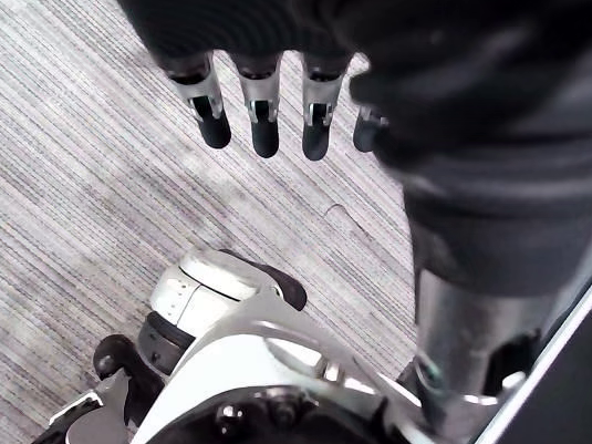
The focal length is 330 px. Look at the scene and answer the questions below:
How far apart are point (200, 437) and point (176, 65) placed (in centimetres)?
11.3

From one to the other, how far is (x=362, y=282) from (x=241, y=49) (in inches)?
23.20

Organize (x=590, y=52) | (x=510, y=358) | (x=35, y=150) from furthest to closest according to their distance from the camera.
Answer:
(x=35, y=150) → (x=510, y=358) → (x=590, y=52)

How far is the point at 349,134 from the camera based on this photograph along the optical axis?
0.65 metres

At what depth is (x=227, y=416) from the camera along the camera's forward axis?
91 millimetres

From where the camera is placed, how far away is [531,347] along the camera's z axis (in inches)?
3.04

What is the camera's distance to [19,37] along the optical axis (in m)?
0.56

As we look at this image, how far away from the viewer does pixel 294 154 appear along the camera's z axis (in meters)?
0.63

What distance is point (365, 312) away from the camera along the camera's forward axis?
2.075ft

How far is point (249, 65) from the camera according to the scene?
118mm

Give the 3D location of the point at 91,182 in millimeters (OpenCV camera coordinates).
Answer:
(-339, -66, 566)

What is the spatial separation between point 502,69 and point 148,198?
23.64 inches

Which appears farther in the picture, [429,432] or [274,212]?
[274,212]

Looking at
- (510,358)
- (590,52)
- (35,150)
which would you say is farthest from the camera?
(35,150)

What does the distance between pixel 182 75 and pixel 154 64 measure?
550 millimetres

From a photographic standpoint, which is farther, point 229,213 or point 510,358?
point 229,213

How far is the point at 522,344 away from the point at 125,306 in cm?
60.6

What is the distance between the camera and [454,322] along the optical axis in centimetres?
7.7

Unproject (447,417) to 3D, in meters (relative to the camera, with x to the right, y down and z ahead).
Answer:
(0.043, 0.055, 0.092)

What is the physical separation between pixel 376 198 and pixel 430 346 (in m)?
0.58

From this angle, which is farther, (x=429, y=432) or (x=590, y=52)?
(x=429, y=432)

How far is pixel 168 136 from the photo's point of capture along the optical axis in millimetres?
589

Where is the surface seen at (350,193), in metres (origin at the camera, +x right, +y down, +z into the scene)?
(0.105, -0.055, 0.641)
